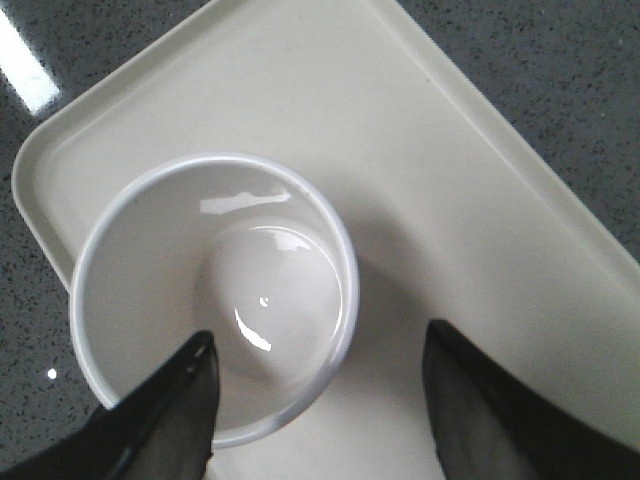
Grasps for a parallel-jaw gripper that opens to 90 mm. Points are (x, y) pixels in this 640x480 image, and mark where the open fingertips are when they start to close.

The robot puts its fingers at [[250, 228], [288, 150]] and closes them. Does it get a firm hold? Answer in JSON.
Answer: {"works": true}

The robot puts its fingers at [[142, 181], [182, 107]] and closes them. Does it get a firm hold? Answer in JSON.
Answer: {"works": false, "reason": "finger_hits_object"}

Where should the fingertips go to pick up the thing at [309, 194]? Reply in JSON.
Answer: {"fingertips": [[263, 243], [294, 144]]}

